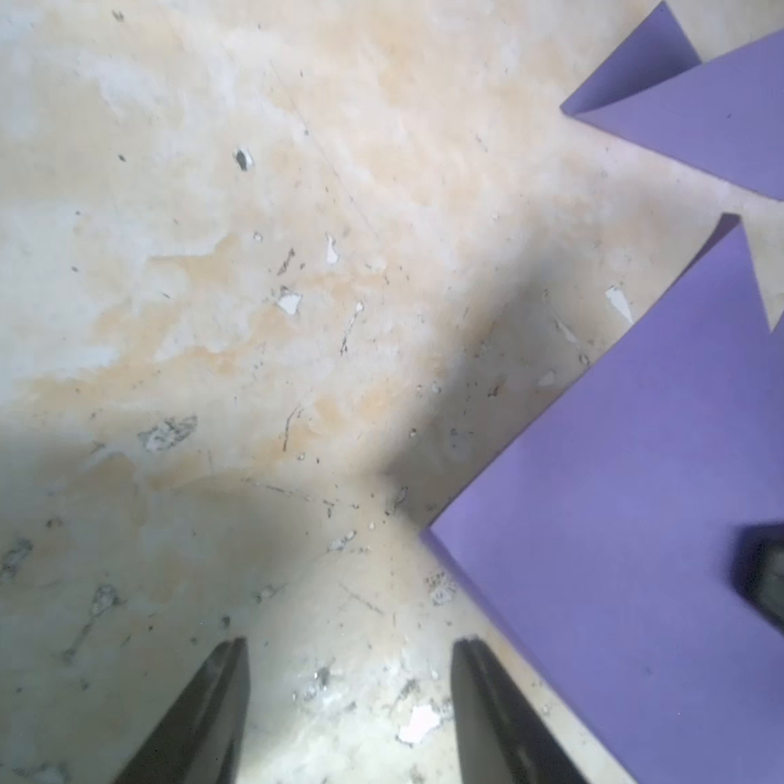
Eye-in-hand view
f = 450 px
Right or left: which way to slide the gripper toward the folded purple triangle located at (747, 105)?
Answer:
right
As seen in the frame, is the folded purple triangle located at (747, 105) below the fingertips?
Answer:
no
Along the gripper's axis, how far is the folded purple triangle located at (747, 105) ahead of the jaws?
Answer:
roughly 20.9 cm
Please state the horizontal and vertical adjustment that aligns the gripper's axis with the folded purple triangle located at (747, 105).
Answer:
19.9 cm right and 11.2 cm up
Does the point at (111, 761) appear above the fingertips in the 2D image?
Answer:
no
